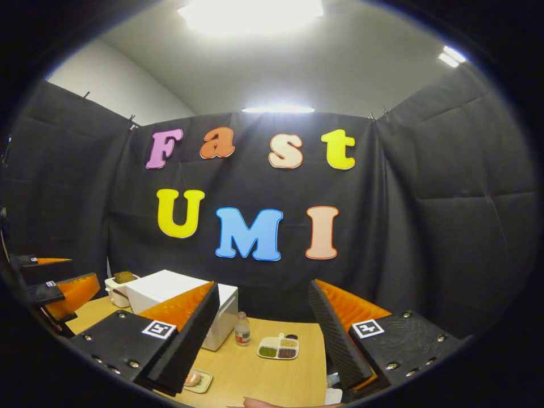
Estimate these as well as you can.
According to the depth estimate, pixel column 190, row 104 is 102.3 in from the camera.
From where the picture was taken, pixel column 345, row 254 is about 30.7 in away.
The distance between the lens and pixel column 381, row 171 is 32.6 in.
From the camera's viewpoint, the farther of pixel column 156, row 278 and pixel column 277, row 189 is pixel column 277, row 189.
